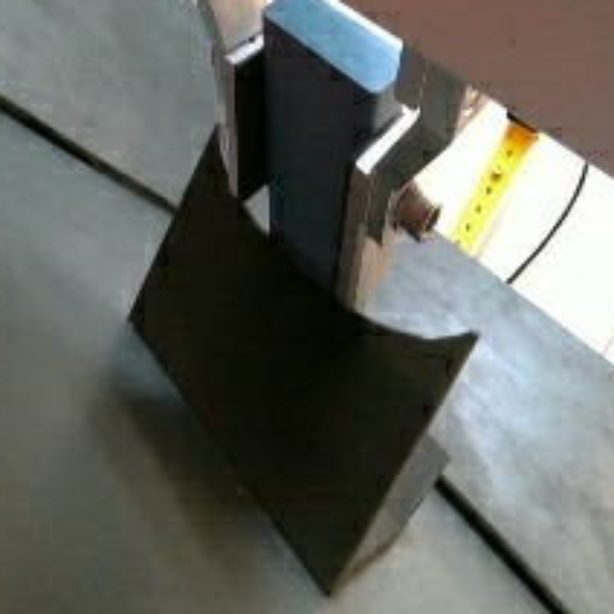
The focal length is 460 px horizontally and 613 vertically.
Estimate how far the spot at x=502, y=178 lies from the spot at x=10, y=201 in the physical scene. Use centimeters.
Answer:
about 51.0 centimetres
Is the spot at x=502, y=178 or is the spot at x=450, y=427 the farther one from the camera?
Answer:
the spot at x=502, y=178
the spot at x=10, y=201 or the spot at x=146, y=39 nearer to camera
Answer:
the spot at x=10, y=201
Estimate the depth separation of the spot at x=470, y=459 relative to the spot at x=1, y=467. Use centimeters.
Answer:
about 26.3 centimetres
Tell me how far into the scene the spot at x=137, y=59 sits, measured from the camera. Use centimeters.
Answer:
about 42.7 centimetres
